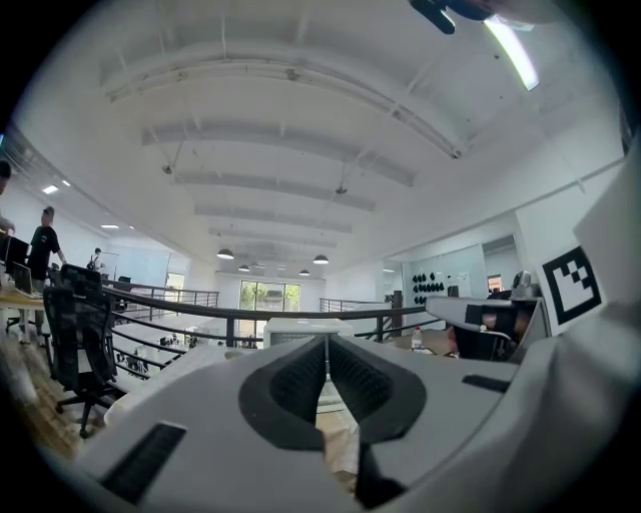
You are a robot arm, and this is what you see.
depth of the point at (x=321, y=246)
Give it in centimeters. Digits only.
585.8
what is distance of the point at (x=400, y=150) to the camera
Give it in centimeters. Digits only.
214.2
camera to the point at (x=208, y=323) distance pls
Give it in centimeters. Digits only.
467.0
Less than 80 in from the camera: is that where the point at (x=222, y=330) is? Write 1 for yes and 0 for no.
0
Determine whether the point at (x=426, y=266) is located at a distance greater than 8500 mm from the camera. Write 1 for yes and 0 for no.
0
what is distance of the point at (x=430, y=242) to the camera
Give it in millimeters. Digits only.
2511
